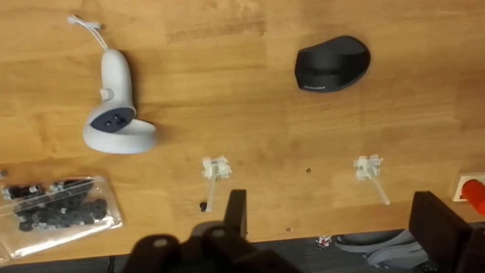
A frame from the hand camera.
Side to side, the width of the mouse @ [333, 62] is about 66 millimeters.
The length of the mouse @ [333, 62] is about 102 millimeters.
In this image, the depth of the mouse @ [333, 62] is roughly 442 millimeters.
